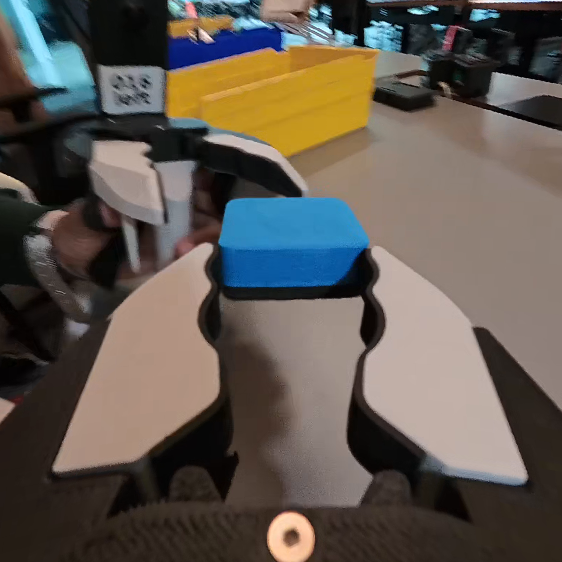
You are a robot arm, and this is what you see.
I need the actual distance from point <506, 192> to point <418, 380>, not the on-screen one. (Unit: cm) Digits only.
38.1
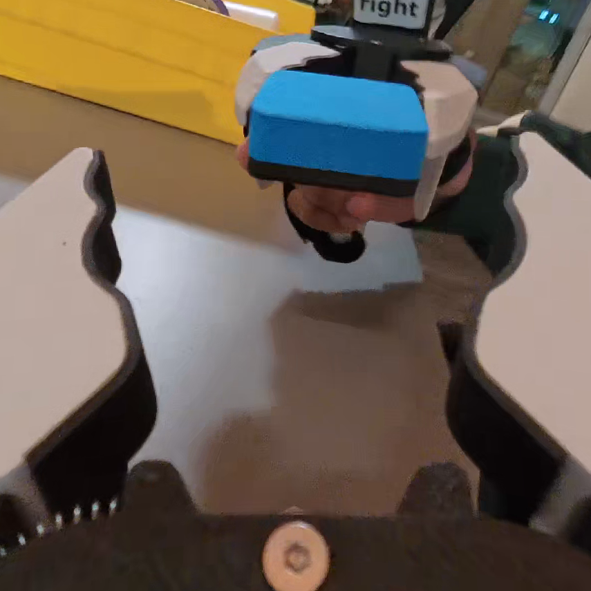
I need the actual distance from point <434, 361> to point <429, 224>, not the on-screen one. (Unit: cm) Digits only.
10.2
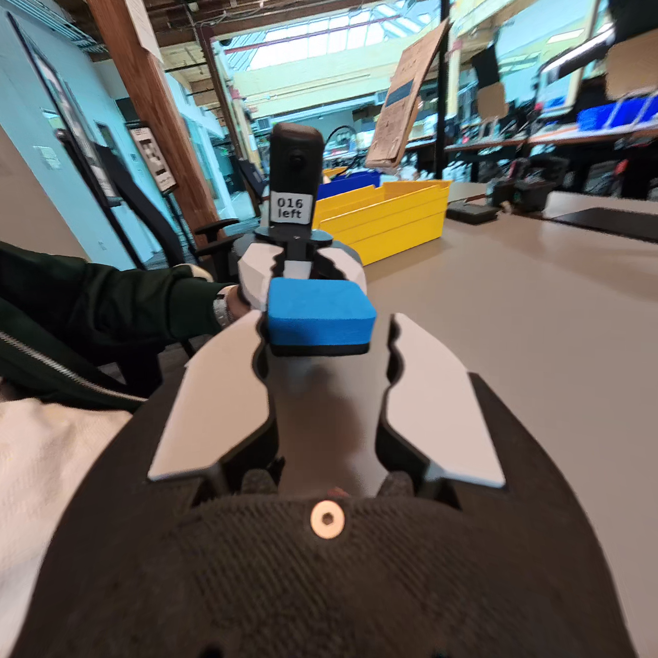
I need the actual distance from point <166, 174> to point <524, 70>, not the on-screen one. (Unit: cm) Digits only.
675.1
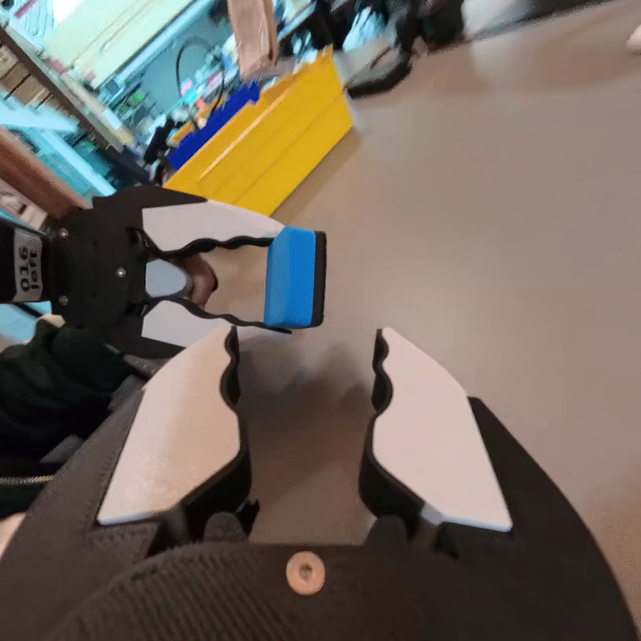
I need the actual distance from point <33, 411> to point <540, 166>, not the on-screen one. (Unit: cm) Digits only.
56.0
